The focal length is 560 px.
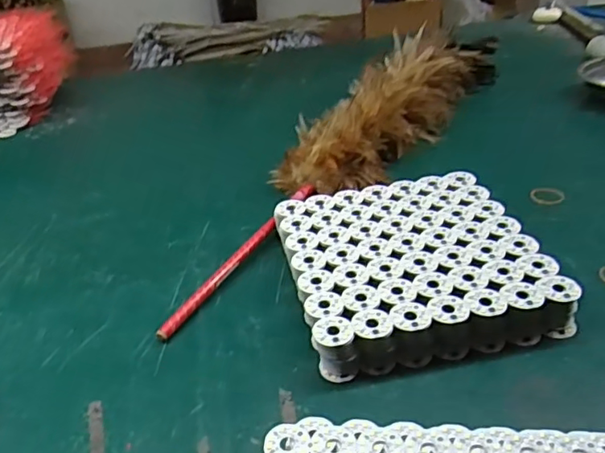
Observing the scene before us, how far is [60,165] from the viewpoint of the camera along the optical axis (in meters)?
0.790

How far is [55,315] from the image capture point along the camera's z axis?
1.741 feet

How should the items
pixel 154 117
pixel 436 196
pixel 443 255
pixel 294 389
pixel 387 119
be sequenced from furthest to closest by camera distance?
pixel 154 117 → pixel 387 119 → pixel 436 196 → pixel 443 255 → pixel 294 389

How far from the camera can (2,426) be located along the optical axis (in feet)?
1.382

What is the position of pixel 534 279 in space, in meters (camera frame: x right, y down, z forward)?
(0.190, 0.044, 0.465)

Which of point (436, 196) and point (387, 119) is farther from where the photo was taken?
point (387, 119)

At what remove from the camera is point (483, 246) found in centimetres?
50.5

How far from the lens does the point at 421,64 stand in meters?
0.805

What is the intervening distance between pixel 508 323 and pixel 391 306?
3.86 inches

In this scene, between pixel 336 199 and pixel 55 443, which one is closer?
pixel 55 443

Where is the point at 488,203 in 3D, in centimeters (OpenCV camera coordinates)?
(18.4, -2.3, 56.0)

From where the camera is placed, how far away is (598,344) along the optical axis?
0.454m

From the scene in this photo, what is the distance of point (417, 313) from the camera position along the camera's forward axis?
1.446 feet

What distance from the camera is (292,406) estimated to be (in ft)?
1.381

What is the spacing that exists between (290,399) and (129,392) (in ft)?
0.426

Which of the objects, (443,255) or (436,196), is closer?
(443,255)

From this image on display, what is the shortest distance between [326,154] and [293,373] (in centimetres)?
27.7

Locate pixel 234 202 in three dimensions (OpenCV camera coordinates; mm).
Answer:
(-82, -29, 670)

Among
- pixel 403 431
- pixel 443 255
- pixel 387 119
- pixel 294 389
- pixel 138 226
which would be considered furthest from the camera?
pixel 387 119

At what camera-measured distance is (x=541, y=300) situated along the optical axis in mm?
444

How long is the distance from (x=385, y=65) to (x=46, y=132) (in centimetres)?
55.1

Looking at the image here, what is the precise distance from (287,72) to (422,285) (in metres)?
0.695

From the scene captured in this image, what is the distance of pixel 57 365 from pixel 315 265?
240mm
